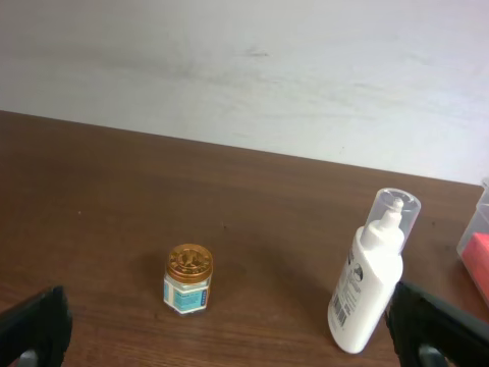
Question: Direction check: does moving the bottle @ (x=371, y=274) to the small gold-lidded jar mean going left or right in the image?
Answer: left

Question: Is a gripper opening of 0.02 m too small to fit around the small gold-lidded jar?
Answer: Yes.

